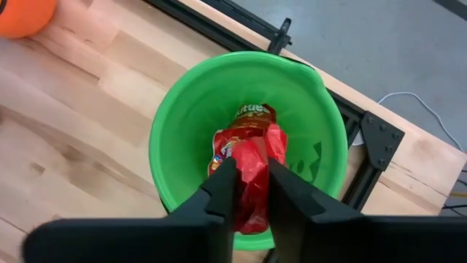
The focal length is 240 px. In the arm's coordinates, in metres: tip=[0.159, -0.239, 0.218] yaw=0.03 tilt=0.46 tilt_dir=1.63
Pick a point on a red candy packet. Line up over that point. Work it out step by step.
Red candy packet: pixel (252, 172)
Spot straight below the gripper: (255, 170)
Gap right in the picture ≈ -0.003 m
Gap up in the picture ≈ 0.001 m
Picture right, in the arm's axes = (cos(yaw), sin(yaw)) = (cos(0.03), sin(0.03)) = (1.000, 0.030)
Picture up, in the arm's axes = (-sin(yaw), cos(yaw)) = (-0.030, 1.000)
Move = gap right * picture right + gap up * picture up = -0.003 * (1.000, 0.030) + 0.001 * (-0.030, 1.000) = (-0.003, 0.001) m
New position = tip + move = (0.159, -0.239) + (-0.003, 0.001) = (0.156, -0.238) m
Length of the move = sqrt((-0.003)^2 + 0.001^2) = 0.003 m
Lined up before moving (within 0.02 m)? 0.003 < 0.02, so yes
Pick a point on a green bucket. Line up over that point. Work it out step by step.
Green bucket: pixel (176, 109)
Spot straight below the gripper: (255, 170)
Gap right in the picture ≈ -0.063 m
Gap up in the picture ≈ 0.047 m
Picture right, in the arm's axes = (cos(yaw), sin(yaw)) = (cos(0.03), sin(0.03)) = (1.000, 0.030)
Picture up, in the arm's axes = (-sin(yaw), cos(yaw)) = (-0.030, 1.000)
Move = gap right * picture right + gap up * picture up = -0.063 * (1.000, 0.030) + 0.047 * (-0.030, 1.000) = (-0.064, 0.045) m
New position = tip + move = (0.159, -0.239) + (-0.064, 0.045) = (0.095, -0.194) m
Length of the move = sqrt((-0.064)^2 + 0.045^2) = 0.078 m
Lined up before moving (within 0.02 m)? 0.078 >= 0.02, so no
